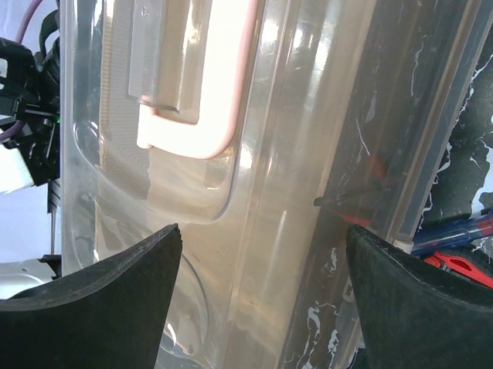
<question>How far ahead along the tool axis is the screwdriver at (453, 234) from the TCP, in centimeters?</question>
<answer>6.1</answer>
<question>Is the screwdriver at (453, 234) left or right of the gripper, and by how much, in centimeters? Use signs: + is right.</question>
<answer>16.1</answer>
